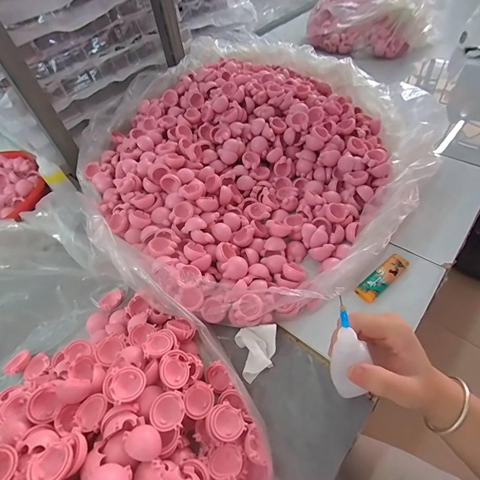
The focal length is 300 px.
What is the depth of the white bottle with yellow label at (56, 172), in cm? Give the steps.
Edge pixels: (36, 154), (64, 190)
Actual span ≈ 7.9 cm
Apparent span = √((64 - 36)² + (190 - 154)²) = 46 px
Depth = focal length · actual span / apparent span = 300 · 7.9 / 46 = 51.5 cm
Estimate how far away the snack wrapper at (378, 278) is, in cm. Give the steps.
Edge pixels: (361, 298), (403, 258)
Actual span ≈ 7.3 cm
Apparent span = √((403 - 361)² + (298 - 258)²) = 58 px
Depth = focal length · actual span / apparent span = 300 · 7.3 / 58 = 37.8 cm
